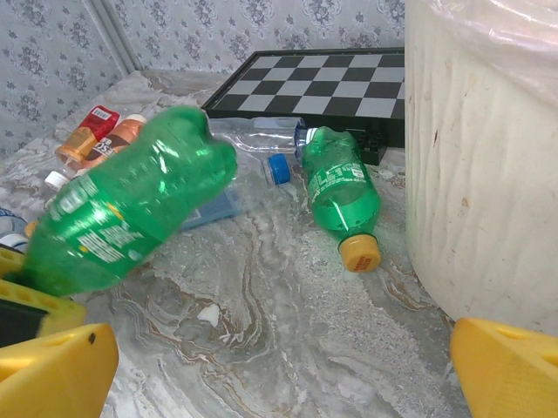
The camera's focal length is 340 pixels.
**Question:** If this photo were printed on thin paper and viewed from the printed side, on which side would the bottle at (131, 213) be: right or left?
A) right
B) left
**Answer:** B)

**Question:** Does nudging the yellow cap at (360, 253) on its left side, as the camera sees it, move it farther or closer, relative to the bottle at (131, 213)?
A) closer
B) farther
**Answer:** B)

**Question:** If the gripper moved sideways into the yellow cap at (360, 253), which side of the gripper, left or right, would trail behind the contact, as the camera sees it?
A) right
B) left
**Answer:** B)

